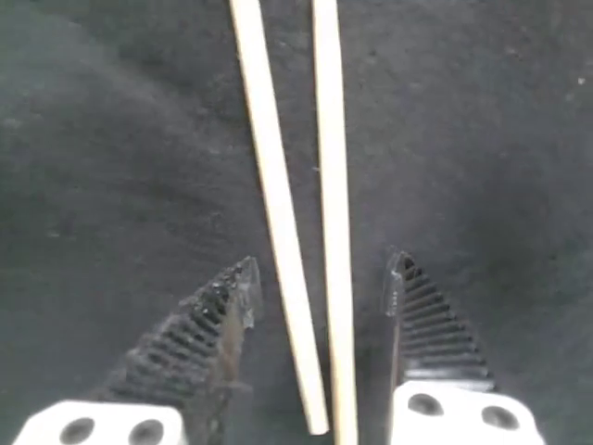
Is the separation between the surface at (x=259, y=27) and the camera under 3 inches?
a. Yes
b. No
b
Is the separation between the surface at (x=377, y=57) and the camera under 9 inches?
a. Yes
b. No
a
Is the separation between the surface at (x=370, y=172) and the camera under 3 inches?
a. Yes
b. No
b
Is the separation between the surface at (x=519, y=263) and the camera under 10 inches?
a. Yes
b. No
a
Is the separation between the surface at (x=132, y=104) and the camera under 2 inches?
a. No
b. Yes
a
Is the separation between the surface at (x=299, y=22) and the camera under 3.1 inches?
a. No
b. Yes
a
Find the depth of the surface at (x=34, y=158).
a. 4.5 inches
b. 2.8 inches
a
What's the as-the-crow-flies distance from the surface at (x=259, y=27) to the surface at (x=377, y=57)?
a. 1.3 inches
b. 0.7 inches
a
